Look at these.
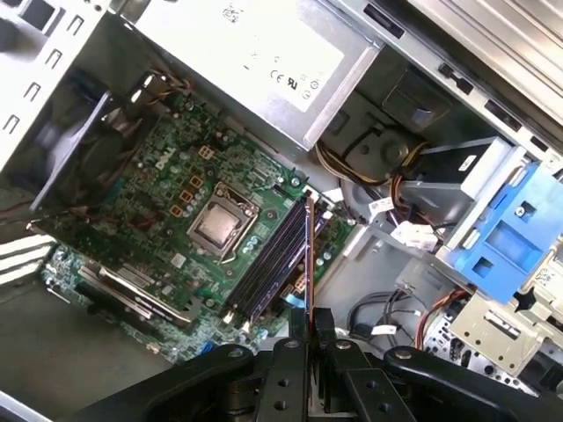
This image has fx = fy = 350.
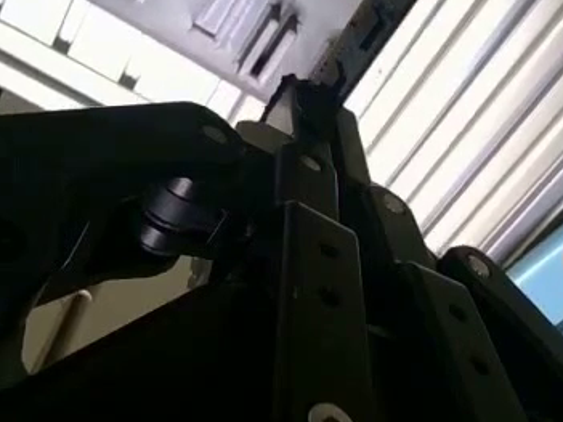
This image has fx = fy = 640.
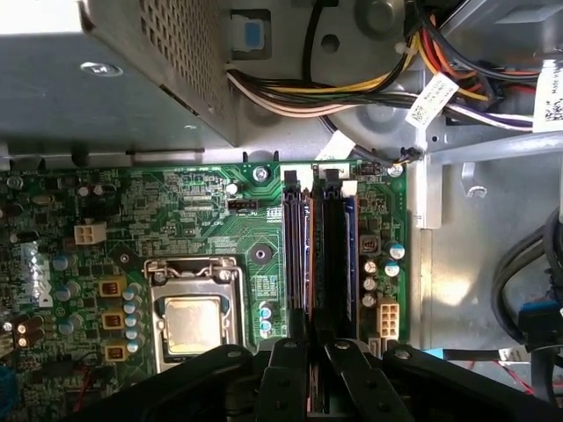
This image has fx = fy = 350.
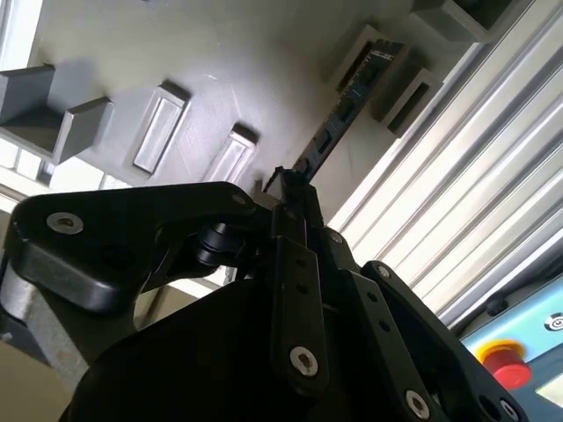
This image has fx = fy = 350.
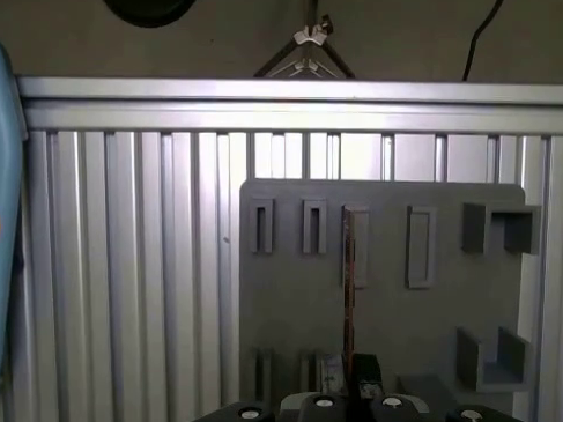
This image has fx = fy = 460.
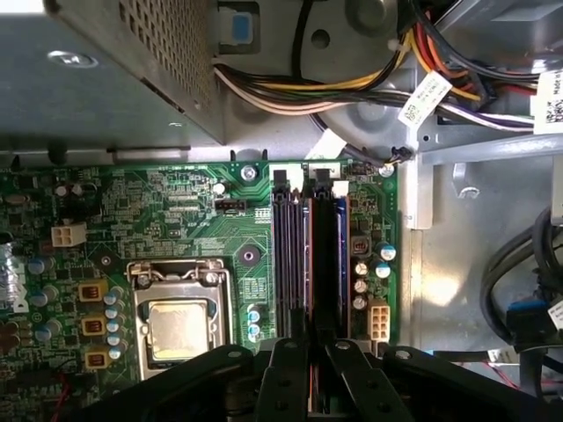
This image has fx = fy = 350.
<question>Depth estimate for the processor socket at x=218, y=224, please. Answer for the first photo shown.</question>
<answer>35.7 cm</answer>
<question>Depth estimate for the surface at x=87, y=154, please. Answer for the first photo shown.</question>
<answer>23.4 cm</answer>
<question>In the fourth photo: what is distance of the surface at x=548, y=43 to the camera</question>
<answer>19.5 cm</answer>
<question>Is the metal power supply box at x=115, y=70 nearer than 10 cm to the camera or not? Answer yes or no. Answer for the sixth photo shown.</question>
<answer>yes</answer>
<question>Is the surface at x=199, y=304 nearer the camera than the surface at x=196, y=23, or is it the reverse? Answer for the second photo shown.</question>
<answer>the surface at x=199, y=304</answer>
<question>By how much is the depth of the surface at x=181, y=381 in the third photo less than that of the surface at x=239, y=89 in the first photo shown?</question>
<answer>12.3 cm</answer>
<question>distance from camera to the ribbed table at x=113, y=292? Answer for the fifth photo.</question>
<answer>33.5 cm</answer>
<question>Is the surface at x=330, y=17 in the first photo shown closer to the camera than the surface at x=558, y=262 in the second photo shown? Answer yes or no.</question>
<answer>yes</answer>
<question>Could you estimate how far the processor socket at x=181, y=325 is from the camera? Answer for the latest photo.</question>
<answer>18.2 cm</answer>
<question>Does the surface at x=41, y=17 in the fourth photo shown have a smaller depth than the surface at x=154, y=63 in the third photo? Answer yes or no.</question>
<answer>no</answer>
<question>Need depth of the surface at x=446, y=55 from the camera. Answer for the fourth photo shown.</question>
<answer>19.2 cm</answer>
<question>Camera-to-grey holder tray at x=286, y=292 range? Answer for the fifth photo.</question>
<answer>32.5 cm</answer>
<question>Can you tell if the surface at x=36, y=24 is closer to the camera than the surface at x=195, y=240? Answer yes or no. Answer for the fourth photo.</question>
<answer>no</answer>
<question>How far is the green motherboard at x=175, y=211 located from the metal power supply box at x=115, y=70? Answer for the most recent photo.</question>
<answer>12.9 cm</answer>
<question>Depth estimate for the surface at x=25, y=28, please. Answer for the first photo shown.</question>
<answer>34.4 cm</answer>
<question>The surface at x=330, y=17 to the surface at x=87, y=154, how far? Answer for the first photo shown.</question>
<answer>18.1 cm</answer>
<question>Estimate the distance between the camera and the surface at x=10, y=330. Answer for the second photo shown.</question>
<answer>7.1 cm</answer>
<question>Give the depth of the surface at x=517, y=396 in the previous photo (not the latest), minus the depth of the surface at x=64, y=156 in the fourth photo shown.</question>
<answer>14.6 cm</answer>
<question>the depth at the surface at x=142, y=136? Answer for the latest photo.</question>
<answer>13.9 cm</answer>
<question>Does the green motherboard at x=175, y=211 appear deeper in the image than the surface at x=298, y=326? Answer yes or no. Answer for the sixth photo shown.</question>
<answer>yes</answer>
